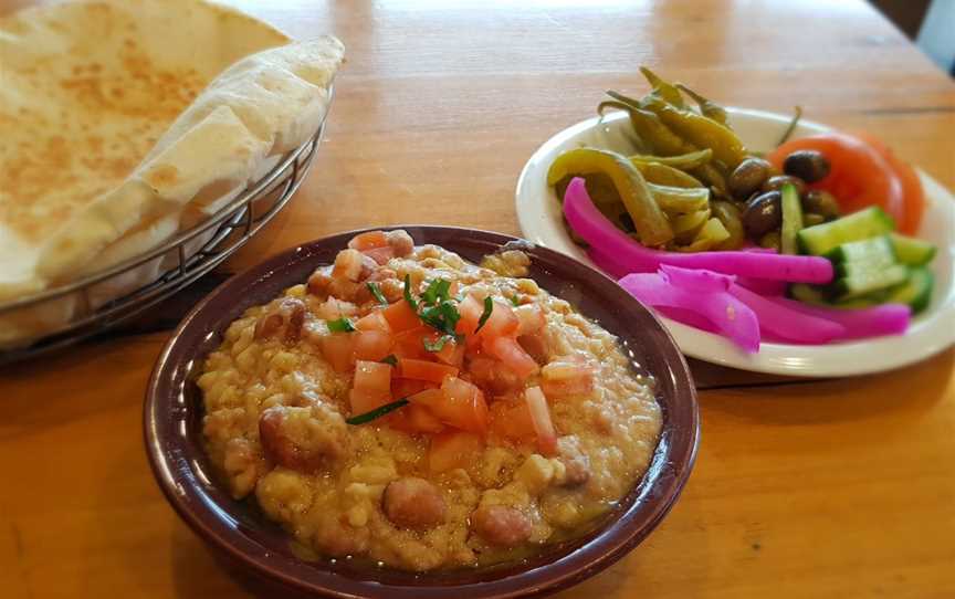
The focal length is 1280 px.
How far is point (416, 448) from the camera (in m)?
0.359
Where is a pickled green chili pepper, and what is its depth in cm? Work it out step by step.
Position in the image: (625, 188)
Edge pixels: (569, 150), (672, 232)
Size in pixels = sqrt((672 - 569)^2 + (232 - 150)^2) = 132 px
Actual size: about 5.1 cm
Distance from the camera = focal length * actual size / size in pixels = 1280 * 5.1 / 132 = 49.5 cm
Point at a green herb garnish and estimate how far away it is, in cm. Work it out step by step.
Position in the image: (377, 412)
Edge pixels: (346, 422), (407, 401)
Size in pixels = sqrt((407 - 346)^2 + (422 - 401)^2) = 65 px
Actual size: about 1.8 cm
Distance from the camera = focal length * actual size / size in pixels = 1280 * 1.8 / 65 = 35.4 cm
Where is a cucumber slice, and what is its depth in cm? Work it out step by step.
Position in the image: (845, 230)
Edge pixels: (799, 243), (891, 217)
Size in pixels = sqrt((891 - 799)^2 + (243 - 217)^2) = 96 px
Actual size: about 3.6 cm
Distance from the camera = focal length * actual size / size in pixels = 1280 * 3.6 / 96 = 48.0 cm
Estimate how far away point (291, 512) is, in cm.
34.8
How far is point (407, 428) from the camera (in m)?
0.360
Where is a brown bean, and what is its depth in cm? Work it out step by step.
Position in the image: (303, 437)
Edge pixels: (259, 430), (346, 443)
Size in pixels = sqrt((346 - 259)^2 + (443 - 430)^2) = 88 px
Actual size: about 2.4 cm
Distance from the camera = focal length * actual size / size in pixels = 1280 * 2.4 / 88 = 34.9 cm
